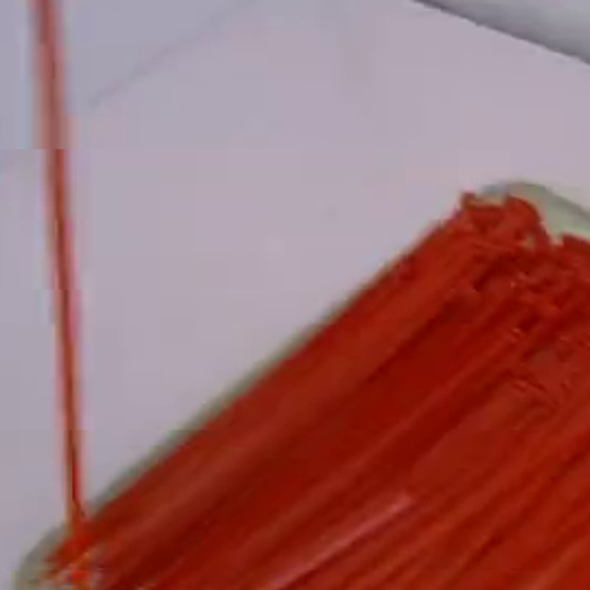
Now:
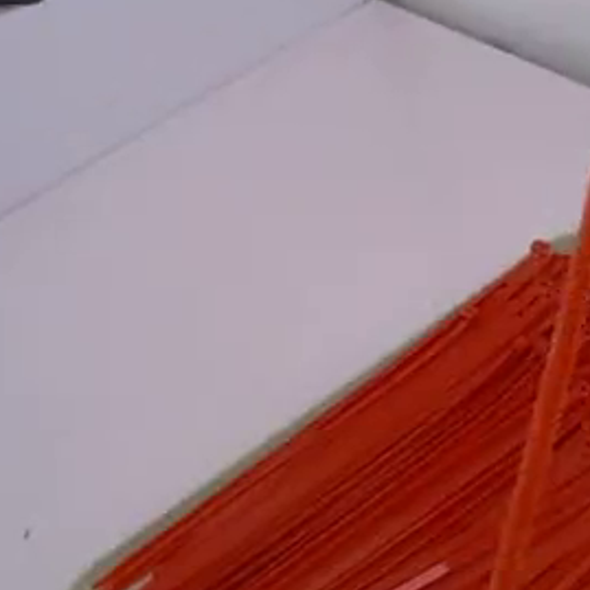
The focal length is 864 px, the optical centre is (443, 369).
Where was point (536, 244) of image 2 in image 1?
[465, 196]
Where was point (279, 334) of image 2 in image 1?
[220, 302]
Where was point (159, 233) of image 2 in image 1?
[99, 212]
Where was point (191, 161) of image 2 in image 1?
[129, 138]
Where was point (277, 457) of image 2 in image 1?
[220, 421]
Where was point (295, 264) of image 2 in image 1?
[233, 233]
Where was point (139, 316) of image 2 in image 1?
[82, 295]
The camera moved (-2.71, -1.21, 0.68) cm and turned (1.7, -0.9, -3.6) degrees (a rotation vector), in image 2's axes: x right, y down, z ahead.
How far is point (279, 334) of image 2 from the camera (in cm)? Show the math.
In image 1: (220, 302)
Lens distortion: small
With the camera's turn undone = (220, 302) rotated by (-1.7, 0.9, 3.6) degrees = (239, 315)
Disparity in x = 239 - 279 = -40 px
Pixels from centre = 239 - 443 = -204 px
Depth = (focal length * move right - pixels from centre * move ahead) / disparity = (864 * (-2.71) - (-204) * 0.68) / (-40) = (-2341.44 - (-138.72)) / (-40) = -2202.72 / (-40) = 55.1 cm
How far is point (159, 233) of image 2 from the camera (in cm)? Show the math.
In image 1: (99, 212)
Lens distortion: small
With the camera's turn undone = (99, 212) rotated by (-1.7, 0.9, 3.6) degrees = (126, 219)
Disparity in x = 126 - 159 = -33 px
Pixels from centre = 126 - 443 = -317 px
Depth = (focal length * move right - pixels from centre * move ahead) / disparity = (864 * (-2.71) - (-317) * 0.68) / (-33) = (-2341.44 - (-215.56)) / (-33) = -2125.88 / (-33) = 64.4 cm
